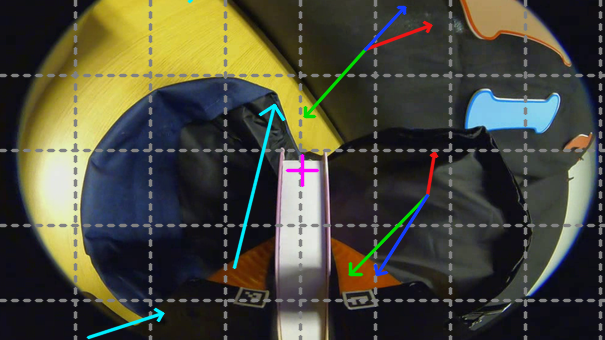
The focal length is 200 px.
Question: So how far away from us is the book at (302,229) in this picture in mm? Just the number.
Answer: 107

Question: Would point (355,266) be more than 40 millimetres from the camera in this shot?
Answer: Yes.

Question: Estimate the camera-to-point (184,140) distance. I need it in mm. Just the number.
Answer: 146

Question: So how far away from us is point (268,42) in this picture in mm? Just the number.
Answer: 278

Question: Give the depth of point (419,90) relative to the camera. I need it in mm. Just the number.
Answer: 273

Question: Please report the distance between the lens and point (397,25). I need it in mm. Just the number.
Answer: 165

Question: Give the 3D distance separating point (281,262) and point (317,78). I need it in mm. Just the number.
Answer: 352

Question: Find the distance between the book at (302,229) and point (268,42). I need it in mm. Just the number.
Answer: 351

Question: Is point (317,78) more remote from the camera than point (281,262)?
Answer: Yes.

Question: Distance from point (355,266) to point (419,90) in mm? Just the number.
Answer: 334

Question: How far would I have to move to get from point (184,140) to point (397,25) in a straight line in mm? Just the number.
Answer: 299

